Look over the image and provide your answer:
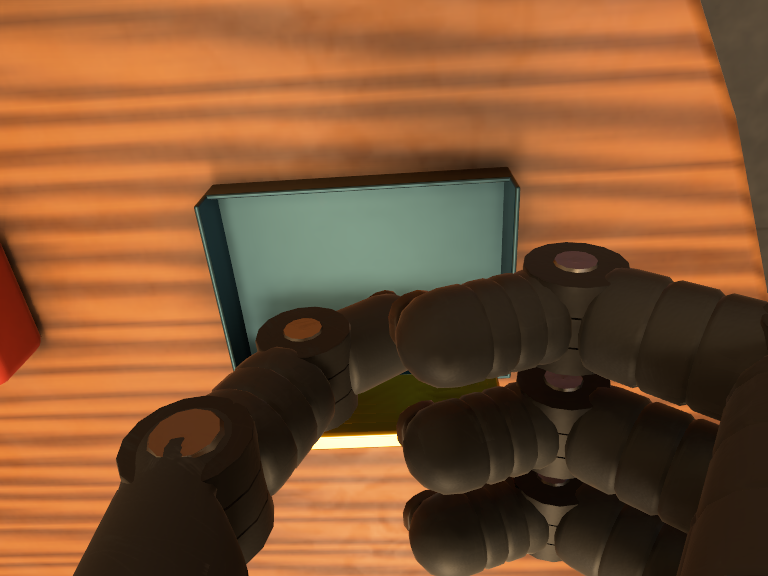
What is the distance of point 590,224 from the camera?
358 millimetres

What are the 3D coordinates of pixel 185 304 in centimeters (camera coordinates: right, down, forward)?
(-13.6, 1.1, 39.0)

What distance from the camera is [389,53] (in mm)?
311

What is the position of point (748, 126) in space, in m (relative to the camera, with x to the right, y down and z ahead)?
(0.698, -0.309, 1.093)

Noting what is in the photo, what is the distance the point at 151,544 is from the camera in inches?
2.84

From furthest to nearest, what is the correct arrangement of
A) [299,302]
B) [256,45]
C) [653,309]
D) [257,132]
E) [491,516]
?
[299,302] > [257,132] > [256,45] > [491,516] > [653,309]

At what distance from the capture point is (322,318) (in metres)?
0.121

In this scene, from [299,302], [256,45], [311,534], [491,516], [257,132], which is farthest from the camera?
[311,534]

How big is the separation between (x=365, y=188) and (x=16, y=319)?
0.809 feet

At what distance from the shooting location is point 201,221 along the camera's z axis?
32.0 centimetres

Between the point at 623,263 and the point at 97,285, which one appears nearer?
the point at 623,263

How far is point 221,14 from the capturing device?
0.303 metres

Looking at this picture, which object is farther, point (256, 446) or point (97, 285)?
point (97, 285)

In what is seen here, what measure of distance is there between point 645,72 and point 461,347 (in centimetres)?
29.8

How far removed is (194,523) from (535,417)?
0.181 ft

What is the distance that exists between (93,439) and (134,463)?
423 millimetres

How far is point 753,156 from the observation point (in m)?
1.121

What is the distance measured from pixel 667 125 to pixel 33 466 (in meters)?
0.528

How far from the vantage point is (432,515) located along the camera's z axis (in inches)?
4.19

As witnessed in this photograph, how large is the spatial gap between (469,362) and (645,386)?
2.5cm

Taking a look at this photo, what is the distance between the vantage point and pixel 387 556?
516 mm

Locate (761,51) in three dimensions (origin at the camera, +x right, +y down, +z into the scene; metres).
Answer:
(0.680, -0.426, 1.028)

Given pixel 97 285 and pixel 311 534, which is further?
pixel 311 534
